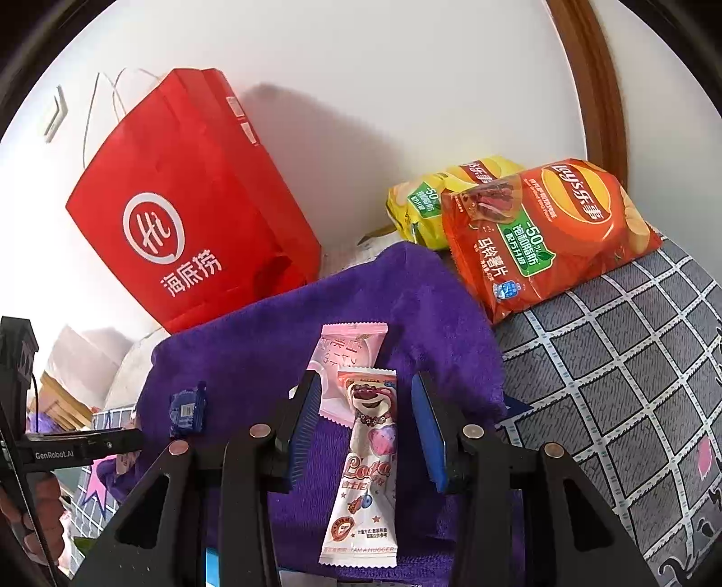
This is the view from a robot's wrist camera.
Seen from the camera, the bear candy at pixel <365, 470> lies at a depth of 112 mm.
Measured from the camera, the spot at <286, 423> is 82 mm away.
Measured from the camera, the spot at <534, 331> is 158 mm away.
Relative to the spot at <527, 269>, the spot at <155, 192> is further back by 26 mm.
